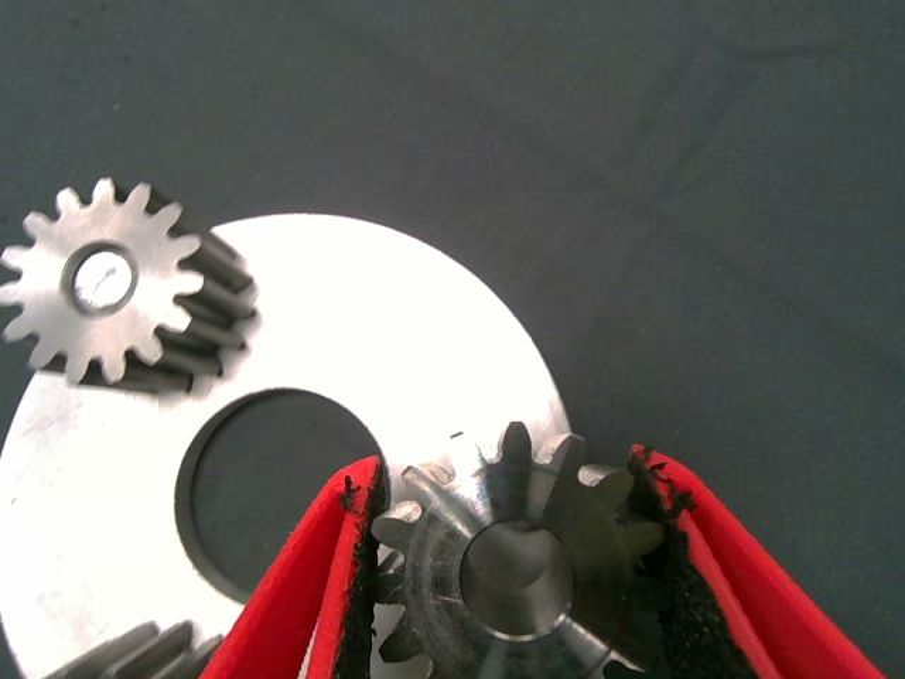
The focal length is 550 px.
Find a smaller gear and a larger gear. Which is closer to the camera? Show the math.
Smaller gear: pixel (133, 300), depth ≈ 10.9 cm
Larger gear: pixel (545, 579), depth ≈ 7.4 cm
Comparison: 7.4 < 10.9
Closer to the camera: larger gear
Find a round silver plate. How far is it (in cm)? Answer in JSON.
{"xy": [372, 321], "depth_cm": 13.5}
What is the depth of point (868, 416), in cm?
13.9
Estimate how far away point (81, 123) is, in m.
0.15
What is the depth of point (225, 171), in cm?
14.9
